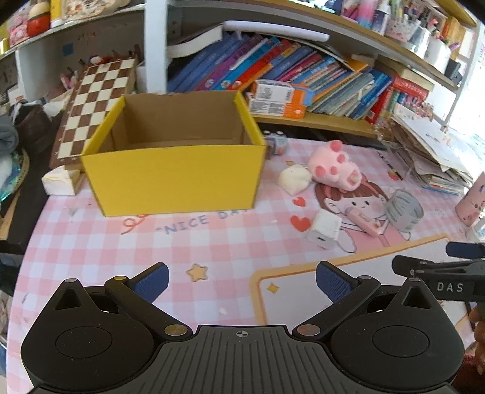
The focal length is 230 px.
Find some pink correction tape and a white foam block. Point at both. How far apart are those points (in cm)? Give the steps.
Pink correction tape: pixel (365, 220), depth ≈ 35.5 cm
White foam block: pixel (295, 179), depth ≈ 38.6 cm
Difference in the image plane ≈ 14.2 cm
Depth difference = 38.6 - 35.5 = 3.1 cm
Straight-line distance = √(difference in the image plane² + depth difference²) = √(14.2² + 3.1²) = 14.5 cm
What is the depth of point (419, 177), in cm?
51.9
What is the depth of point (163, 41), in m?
0.321
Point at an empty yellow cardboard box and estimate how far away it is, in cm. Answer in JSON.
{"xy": [173, 179], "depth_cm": 28.3}
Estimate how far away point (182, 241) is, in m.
0.304
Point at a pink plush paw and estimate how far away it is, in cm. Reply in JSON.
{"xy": [333, 168], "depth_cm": 38.1}
